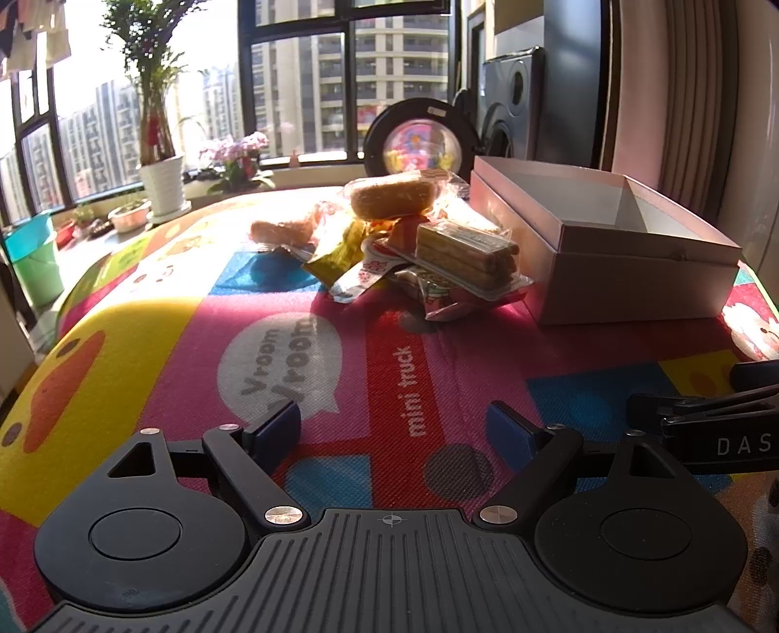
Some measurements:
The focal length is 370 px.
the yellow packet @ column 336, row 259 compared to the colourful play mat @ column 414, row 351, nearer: colourful play mat
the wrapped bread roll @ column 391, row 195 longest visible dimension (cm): 6.6
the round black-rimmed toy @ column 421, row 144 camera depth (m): 1.436
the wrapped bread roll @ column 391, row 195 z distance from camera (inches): 10.5
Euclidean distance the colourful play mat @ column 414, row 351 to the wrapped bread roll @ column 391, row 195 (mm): 128
